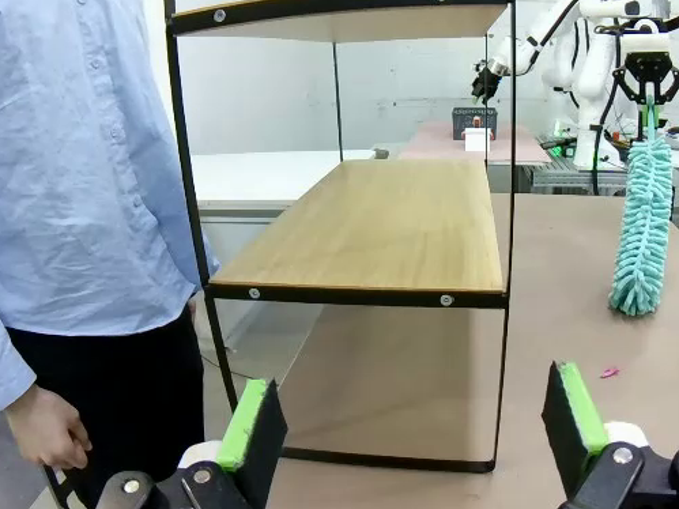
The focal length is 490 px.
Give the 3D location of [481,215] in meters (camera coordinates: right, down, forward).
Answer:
(0.125, -0.034, 0.422)

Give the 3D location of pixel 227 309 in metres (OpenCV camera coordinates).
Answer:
(-0.520, 0.257, 2.250)

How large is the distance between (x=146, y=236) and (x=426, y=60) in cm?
314.1

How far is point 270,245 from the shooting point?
39.2 centimetres

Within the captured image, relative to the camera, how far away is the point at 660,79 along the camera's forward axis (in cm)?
62.5

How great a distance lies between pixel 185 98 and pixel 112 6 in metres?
1.430

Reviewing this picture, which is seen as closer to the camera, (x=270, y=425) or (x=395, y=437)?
(x=270, y=425)

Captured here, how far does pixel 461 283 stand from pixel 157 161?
1.567 feet

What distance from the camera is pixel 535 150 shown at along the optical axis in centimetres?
191.5

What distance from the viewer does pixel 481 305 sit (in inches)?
11.62

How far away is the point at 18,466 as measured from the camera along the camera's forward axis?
1.444m

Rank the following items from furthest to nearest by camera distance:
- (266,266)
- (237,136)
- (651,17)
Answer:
(237,136) > (651,17) > (266,266)

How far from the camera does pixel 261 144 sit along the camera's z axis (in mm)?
2610

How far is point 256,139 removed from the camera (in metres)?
2.539

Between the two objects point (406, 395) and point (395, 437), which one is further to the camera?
point (406, 395)

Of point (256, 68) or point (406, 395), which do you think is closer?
point (406, 395)

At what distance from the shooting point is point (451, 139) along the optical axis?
221.9 centimetres

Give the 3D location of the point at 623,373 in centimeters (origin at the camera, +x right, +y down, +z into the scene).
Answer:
(28.7, 12.5, 43.4)

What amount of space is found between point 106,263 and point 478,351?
1.427 feet

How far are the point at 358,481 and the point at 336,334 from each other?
229 millimetres

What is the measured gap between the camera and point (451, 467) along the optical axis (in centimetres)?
35.6

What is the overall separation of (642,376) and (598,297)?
6.86 inches

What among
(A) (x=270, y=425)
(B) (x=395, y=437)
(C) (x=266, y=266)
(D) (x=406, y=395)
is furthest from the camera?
(D) (x=406, y=395)
